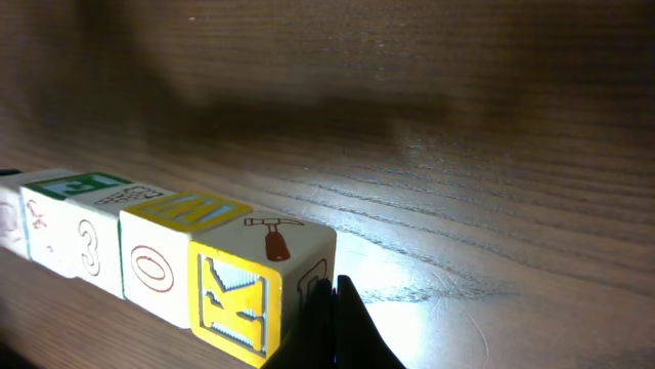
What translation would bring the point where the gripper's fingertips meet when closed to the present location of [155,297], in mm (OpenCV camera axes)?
(-52, 1, 7)

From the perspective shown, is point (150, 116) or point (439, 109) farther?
point (150, 116)

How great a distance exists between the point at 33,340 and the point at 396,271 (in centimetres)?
34.1

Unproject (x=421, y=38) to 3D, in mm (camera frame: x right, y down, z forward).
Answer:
(42, -62, 142)

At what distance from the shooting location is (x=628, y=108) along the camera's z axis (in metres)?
0.122

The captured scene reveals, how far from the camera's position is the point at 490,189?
0.472 feet

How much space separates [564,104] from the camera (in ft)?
0.423

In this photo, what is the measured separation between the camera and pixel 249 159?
184mm

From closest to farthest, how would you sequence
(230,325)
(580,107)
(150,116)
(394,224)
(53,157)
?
1. (230,325)
2. (580,107)
3. (394,224)
4. (150,116)
5. (53,157)

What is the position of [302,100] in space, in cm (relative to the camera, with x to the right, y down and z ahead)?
(-1.1, -4.1, 16.7)

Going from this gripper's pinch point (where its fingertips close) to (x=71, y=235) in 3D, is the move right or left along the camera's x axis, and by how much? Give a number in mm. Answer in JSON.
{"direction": "left", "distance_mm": 92}

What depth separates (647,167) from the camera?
12.4 cm

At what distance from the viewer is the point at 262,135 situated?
0.178 metres

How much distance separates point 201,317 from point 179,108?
0.139m

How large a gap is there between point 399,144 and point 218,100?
102 millimetres

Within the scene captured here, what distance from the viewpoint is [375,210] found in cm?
16.4

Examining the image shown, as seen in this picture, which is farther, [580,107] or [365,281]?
[365,281]

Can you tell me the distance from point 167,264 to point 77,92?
19.3 centimetres

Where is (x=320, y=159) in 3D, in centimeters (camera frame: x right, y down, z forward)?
(-0.2, -1.2, 16.9)

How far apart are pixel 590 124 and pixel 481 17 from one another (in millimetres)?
59

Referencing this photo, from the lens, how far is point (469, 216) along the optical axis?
5.87 inches

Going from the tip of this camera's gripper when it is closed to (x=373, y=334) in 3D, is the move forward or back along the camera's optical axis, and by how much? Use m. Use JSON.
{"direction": "back", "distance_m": 0.032}

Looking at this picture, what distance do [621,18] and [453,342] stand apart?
0.151 m

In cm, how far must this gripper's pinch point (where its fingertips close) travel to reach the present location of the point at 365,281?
8.3

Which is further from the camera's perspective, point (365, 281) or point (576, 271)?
point (365, 281)

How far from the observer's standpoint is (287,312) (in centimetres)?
8.3

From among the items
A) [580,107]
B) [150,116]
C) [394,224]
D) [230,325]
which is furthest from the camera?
[150,116]
